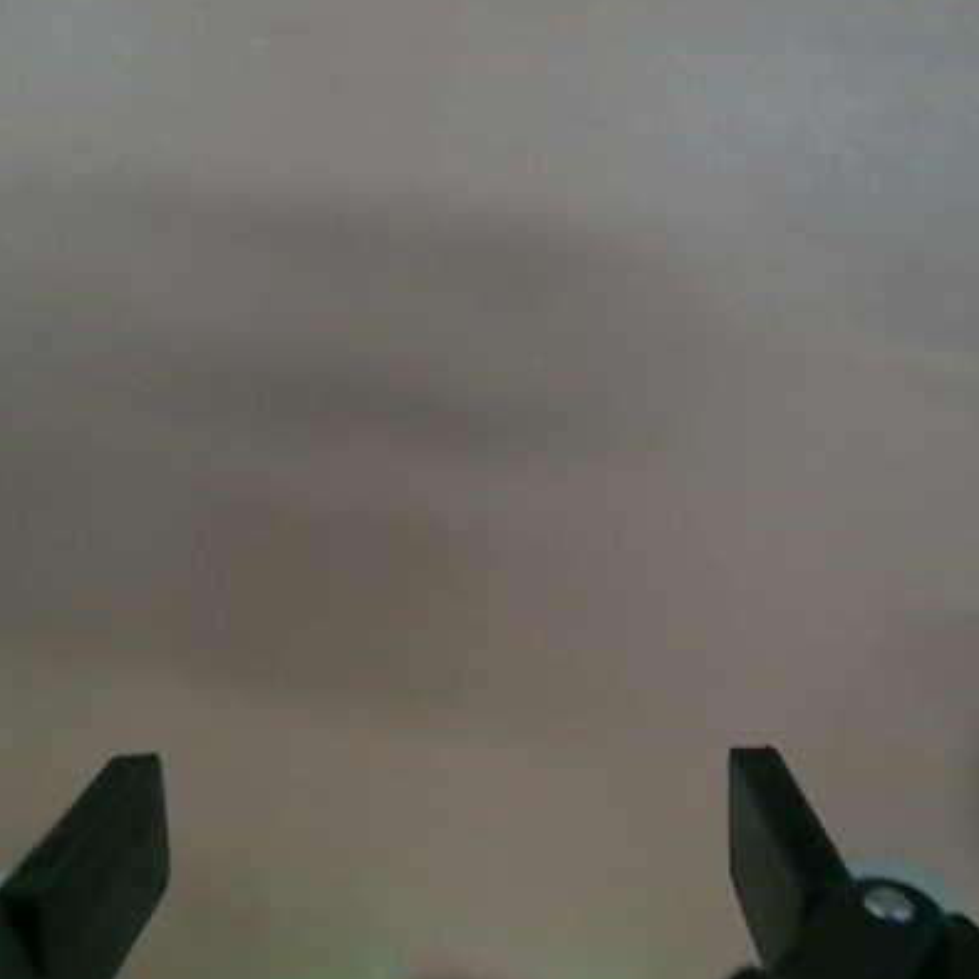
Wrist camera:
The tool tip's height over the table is 0.413 m.
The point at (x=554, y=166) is 0.000 m above the table.
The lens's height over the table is 0.554 m.
